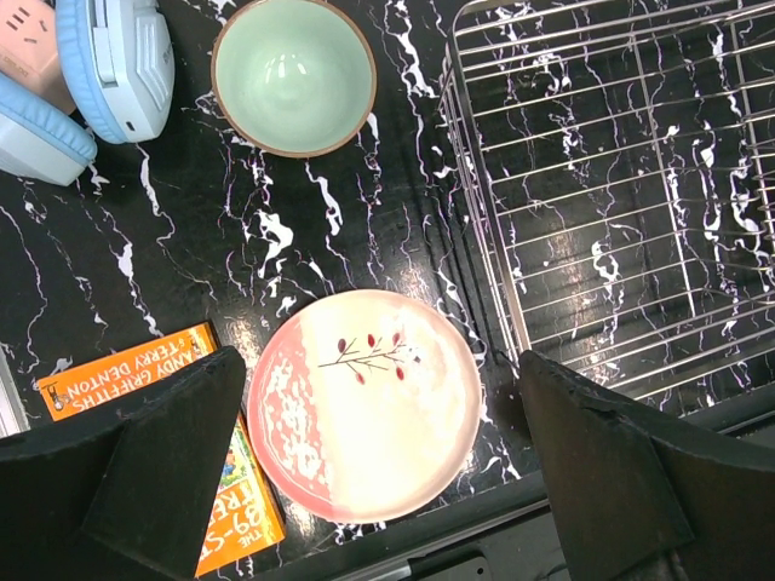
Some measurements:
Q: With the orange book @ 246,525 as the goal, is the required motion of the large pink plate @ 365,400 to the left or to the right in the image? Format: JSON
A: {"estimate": "left"}
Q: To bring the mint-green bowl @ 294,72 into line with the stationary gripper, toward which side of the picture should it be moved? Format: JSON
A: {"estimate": "right"}
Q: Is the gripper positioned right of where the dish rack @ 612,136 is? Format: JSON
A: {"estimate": false}
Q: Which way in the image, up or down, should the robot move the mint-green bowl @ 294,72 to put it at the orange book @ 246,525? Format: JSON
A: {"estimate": "down"}
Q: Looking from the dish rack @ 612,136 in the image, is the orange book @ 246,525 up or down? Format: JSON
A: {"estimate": "down"}
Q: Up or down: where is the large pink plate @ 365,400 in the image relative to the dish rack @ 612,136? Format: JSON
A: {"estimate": "down"}
